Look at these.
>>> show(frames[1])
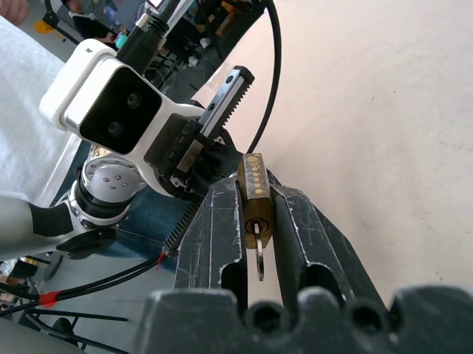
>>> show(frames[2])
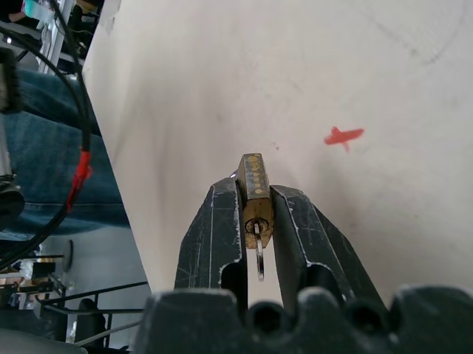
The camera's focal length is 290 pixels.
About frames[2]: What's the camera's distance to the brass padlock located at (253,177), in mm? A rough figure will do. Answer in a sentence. The distance between the camera and the brass padlock located at (253,177) comes out to 103 millimeters.
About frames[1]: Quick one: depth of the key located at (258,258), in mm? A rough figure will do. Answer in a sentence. The z-distance from the camera to the key located at (258,258) is 90 millimeters.
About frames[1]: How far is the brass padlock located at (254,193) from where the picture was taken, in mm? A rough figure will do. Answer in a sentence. The depth of the brass padlock located at (254,193) is 88 millimeters.
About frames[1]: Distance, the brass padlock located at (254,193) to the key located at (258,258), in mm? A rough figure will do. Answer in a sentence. Going straight from the brass padlock located at (254,193) to the key located at (258,258) covers 21 millimeters.
